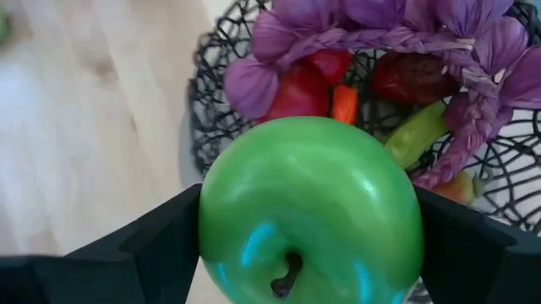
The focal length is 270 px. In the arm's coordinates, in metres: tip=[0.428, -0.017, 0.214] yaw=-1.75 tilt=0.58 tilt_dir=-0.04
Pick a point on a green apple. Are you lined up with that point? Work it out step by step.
Green apple: at (312, 212)
Spot straight below the gripper: (295, 196)
Error right in the picture ≈ 0.004 m
Error up in the picture ≈ -0.005 m
Picture right, in the arm's axes = (cos(yaw), sin(yaw)) = (cos(-1.75), sin(-1.75)) = (-0.178, -0.984)
Picture up, in the arm's axes = (-sin(yaw), cos(yaw)) = (0.984, -0.178)
Move = error right × picture right + error up × picture up = 0.004 × (-0.178, -0.984) + (-0.005) × (0.984, -0.178) = (-0.006, -0.003) m
Target = tip + move = (0.428, -0.017) + (-0.006, -0.003) = (0.422, -0.020) m
Length of the move = √((-0.006)² + (-0.003)²) = 0.007 m
Lined up (within 0.02 m)? 0.007 < 0.02, so yes
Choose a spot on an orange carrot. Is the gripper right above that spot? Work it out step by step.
Orange carrot: at (344, 104)
Spot straight below the gripper: (295, 196)
Error right in the picture ≈ 0.051 m
Error up in the picture ≈ 0.097 m
Picture right, in the arm's axes = (cos(yaw), sin(yaw)) = (cos(-1.75), sin(-1.75)) = (-0.178, -0.984)
Picture up, in the arm's axes = (-sin(yaw), cos(yaw)) = (0.984, -0.178)
Move = error right × picture right + error up × picture up = 0.051 × (-0.178, -0.984) + 0.097 × (0.984, -0.178) = (0.086, -0.067) m
Target = tip + move = (0.428, -0.017) + (0.086, -0.067) = (0.514, -0.084) m
Length of the move = √(0.086² + (-0.067)²) = 0.109 m
Lined up (within 0.02 m)? 0.109 ≥ 0.02, so no
